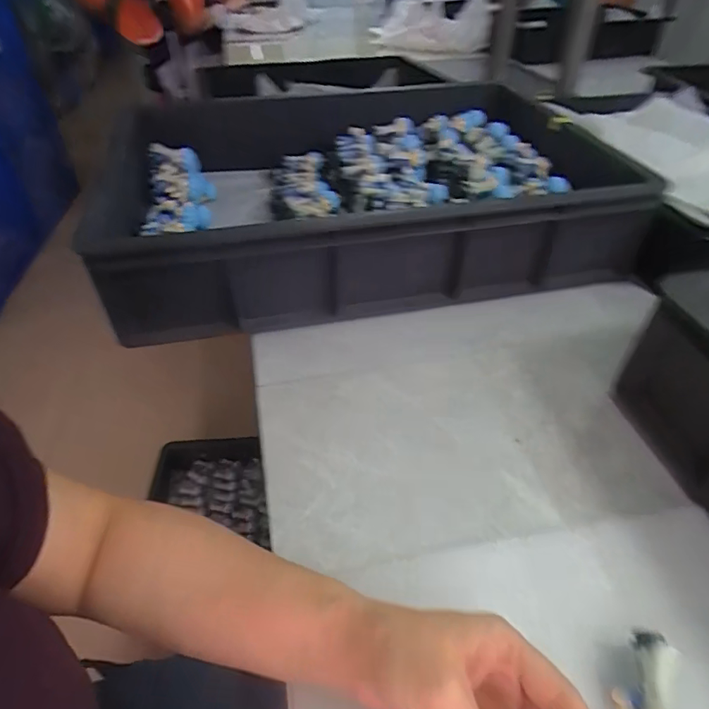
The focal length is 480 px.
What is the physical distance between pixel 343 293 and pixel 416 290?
79mm

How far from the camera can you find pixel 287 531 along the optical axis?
0.354 meters

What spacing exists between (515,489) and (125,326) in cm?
38.2

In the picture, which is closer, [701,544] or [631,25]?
[701,544]

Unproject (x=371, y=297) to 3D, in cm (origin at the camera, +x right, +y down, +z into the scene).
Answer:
(1.8, -6.2, 52.5)

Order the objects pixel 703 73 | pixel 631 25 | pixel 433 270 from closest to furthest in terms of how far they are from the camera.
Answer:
pixel 433 270 → pixel 703 73 → pixel 631 25

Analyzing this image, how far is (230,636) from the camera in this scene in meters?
0.276

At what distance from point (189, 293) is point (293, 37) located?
194.7 cm

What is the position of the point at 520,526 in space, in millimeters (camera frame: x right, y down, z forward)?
(121, 125, 352)

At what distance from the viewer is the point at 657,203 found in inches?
19.97

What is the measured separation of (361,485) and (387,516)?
3.3 cm

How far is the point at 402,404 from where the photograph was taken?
44.1 centimetres

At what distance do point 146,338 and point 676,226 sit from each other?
565 millimetres

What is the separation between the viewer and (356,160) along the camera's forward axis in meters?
0.680

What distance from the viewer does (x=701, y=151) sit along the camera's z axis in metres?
0.712

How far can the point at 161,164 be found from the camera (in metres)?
0.645

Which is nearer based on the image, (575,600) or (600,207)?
(575,600)

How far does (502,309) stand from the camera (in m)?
0.548

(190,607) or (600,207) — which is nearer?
(190,607)

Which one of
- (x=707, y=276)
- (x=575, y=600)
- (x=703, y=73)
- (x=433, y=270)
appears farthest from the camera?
(x=703, y=73)

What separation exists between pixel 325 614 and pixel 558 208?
0.420m

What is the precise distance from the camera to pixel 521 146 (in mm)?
677

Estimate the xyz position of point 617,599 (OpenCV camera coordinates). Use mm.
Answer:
(170, 158, 313)
